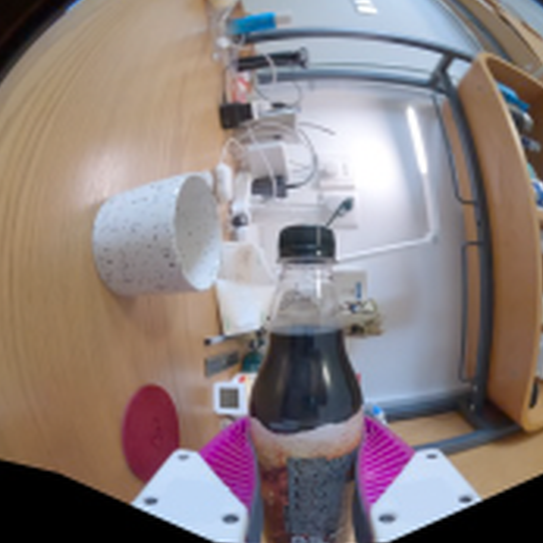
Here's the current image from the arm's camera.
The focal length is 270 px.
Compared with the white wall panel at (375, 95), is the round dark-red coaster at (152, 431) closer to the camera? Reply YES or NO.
YES
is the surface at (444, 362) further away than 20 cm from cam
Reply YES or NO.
YES
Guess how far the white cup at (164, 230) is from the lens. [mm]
142 mm
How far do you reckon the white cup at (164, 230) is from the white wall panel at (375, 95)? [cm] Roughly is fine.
73 cm
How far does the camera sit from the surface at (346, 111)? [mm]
603 mm
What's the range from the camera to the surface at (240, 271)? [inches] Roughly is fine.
15 in
